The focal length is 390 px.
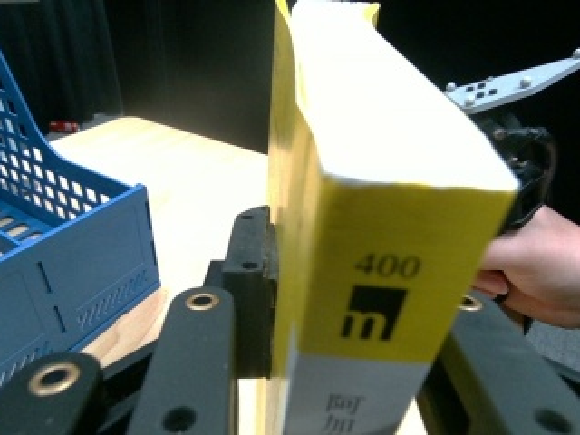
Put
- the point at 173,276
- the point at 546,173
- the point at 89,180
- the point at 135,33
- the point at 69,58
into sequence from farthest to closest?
the point at 69,58, the point at 135,33, the point at 173,276, the point at 89,180, the point at 546,173

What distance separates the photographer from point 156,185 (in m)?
0.459

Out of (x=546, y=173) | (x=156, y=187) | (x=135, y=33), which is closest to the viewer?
(x=546, y=173)

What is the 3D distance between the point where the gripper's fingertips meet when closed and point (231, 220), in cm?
30.4

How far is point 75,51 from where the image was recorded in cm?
165.4

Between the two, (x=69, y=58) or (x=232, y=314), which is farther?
(x=69, y=58)

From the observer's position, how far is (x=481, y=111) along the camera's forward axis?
0.824 ft

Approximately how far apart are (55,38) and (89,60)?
0.162 m

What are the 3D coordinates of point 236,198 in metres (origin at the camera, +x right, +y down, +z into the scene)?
(-0.062, -0.022, 0.449)

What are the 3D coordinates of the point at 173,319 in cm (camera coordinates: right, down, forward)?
(-2.0, 1.8, 6.7)

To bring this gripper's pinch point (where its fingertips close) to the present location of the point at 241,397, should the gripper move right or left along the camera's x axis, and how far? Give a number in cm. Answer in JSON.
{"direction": "left", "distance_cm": 3.4}

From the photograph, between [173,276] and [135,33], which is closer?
[173,276]

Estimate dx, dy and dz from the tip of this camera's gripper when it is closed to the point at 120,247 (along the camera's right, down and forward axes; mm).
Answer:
(-122, 13, 155)

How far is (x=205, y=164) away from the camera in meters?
0.517

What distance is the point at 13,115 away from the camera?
0.310 meters

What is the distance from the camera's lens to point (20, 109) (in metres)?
0.299

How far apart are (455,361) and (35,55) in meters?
1.929

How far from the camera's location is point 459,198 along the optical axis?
40 millimetres

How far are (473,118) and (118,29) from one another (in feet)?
4.264

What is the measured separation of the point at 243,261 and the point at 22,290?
19.1 centimetres

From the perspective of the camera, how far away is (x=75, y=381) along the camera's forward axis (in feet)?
0.179

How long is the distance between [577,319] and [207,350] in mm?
317

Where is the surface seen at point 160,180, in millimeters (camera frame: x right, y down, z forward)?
(-158, -45, 470)

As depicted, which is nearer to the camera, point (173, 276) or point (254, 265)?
point (254, 265)

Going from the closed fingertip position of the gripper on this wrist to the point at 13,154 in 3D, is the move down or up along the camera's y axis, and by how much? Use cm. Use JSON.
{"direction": "up", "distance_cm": 6.3}

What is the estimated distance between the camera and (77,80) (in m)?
1.695

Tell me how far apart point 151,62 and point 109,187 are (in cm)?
107.4
